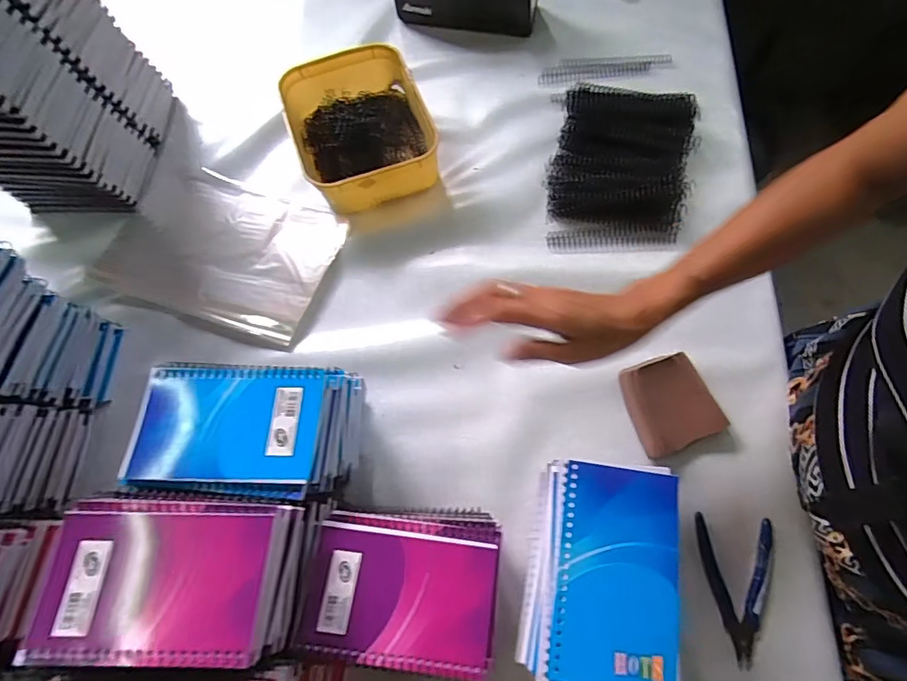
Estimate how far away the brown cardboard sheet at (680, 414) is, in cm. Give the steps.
Edge pixels: (649, 360), (692, 448)
Actual size parallel to the image plane: about 9.8 cm
Size in the image = sqrt((692 - 649)^2 + (448 - 360)^2) = 98 px
Focal length: about 480 px
Depth = focal length * actual size / size in the image = 480 * 9.8 / 98 = 48.0 cm
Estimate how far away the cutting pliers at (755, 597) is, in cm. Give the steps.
Edge pixels: (699, 512), (749, 668)
Actual size parallel to the image plane: about 14.6 cm
Size in the image = sqrt((749 - 699)^2 + (668 - 512)^2) = 164 px
Depth = focal length * actual size / size in the image = 480 * 14.6 / 164 = 42.7 cm
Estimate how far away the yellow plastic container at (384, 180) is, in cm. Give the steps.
Edge pixels: (337, 52), (387, 204)
Actual size parallel to the image plane: about 19.8 cm
Size in the image = sqrt((387 - 337)^2 + (204 - 52)^2) = 160 px
Depth = focal length * actual size / size in the image = 480 * 19.8 / 160 = 59.4 cm
